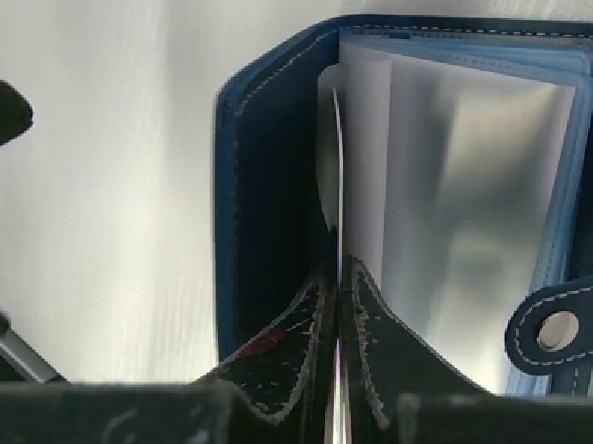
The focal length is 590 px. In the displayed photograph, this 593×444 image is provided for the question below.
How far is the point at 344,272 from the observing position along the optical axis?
5.26 inches

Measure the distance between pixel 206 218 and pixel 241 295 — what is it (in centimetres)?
10.3

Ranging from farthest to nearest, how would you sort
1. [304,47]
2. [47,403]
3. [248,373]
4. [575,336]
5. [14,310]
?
[14,310]
[304,47]
[575,336]
[248,373]
[47,403]

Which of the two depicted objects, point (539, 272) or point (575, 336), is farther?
point (539, 272)

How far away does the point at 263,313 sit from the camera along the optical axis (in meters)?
0.138

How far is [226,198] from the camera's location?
0.122m

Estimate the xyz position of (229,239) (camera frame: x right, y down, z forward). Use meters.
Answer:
(-0.013, 0.003, 0.124)

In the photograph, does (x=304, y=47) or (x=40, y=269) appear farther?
(x=40, y=269)

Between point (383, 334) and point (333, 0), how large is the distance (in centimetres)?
10.7

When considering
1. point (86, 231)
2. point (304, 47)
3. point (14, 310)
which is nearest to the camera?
point (304, 47)

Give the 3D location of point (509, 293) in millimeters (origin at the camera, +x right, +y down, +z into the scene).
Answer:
(57, 19, 154)

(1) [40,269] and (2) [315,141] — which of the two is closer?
(2) [315,141]

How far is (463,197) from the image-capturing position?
6.06 inches

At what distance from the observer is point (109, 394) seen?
35 mm

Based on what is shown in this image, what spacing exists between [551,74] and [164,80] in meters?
0.140

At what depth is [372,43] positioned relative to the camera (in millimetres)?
155

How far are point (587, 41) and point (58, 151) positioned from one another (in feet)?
0.751

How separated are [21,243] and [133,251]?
97 millimetres

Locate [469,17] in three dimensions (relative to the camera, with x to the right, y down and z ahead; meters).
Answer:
(0.043, -0.051, 0.142)

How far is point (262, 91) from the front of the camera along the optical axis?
126 mm

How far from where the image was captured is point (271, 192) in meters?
0.137

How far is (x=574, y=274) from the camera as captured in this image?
0.465 ft

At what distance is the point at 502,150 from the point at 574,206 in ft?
0.071
